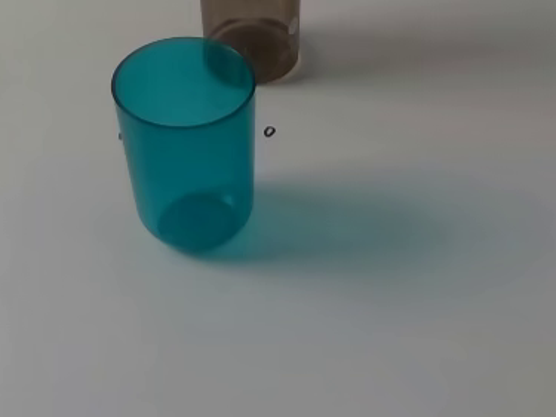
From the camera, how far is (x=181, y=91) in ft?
1.582

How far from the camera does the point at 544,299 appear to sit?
0.470 m

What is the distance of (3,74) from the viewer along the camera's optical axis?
581 mm

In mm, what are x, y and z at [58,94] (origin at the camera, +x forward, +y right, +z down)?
(571, -138, -72)

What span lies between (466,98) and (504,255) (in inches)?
5.19

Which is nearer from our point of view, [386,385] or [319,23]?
[386,385]

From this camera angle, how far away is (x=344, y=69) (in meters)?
0.599

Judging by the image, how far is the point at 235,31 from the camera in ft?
1.871

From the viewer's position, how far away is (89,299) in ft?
1.515

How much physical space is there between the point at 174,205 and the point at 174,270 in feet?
0.127

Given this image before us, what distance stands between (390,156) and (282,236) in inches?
3.64

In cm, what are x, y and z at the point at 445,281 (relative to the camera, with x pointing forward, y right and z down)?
(47.6, 8.9, 3.8)

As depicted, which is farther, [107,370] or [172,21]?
[172,21]

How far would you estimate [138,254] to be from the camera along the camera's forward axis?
0.483m

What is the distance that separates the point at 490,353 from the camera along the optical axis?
0.445 meters

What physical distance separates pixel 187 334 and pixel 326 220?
0.107 meters

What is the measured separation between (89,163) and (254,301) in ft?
0.458

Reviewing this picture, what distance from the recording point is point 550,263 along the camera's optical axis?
48.7 cm

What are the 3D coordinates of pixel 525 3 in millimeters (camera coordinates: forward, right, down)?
(654, 177, -146)

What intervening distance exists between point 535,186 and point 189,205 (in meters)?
0.208

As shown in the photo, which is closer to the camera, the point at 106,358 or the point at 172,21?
the point at 106,358
